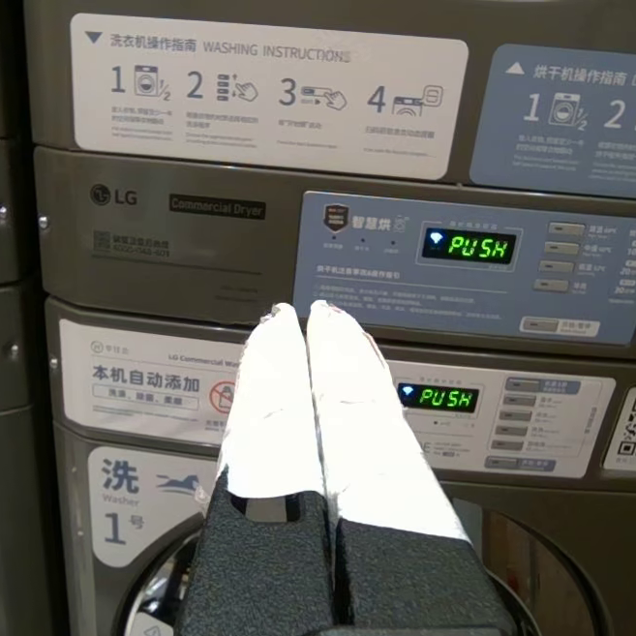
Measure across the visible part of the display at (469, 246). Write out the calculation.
Physical span ≈ 7.1 cm
Opposite edges: (423, 242), (514, 250)
Span in pixels = √((514 - 423)² + (250 - 242)²) = 91 px
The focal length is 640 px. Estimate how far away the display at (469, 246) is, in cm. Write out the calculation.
Depth = focal length × physical span / span in pixels = 640 × 7.1 / 91 = 49.9 cm
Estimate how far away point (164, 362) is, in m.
0.562
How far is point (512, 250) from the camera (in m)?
0.490
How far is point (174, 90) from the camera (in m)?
0.466
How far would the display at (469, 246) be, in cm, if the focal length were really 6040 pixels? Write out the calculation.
Depth = focal length × physical span / span in pixels = 6040 × 7.1 / 91 = 471.3 cm
